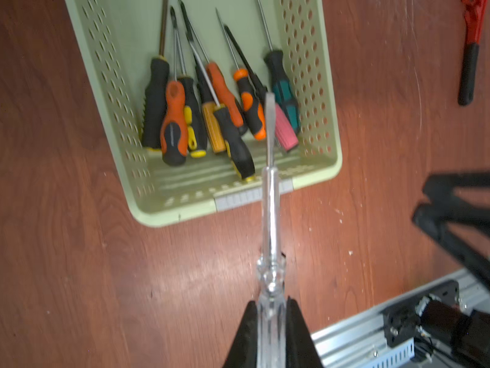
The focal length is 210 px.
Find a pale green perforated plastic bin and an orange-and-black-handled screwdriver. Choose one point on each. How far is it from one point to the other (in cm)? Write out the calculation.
Pale green perforated plastic bin: pixel (205, 174), depth ≈ 26.1 cm
Orange-and-black-handled screwdriver: pixel (174, 128), depth ≈ 20.7 cm
Difference across the image ≈ 4.2 cm
Depth difference = 26.1 - 20.7 = 5.4 cm
Total distance = √(difference across the image² + depth difference²) = √(4.2² + 5.4²) = 6.8 cm
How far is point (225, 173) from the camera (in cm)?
26.9
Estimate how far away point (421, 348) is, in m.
0.425
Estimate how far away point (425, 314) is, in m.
0.387
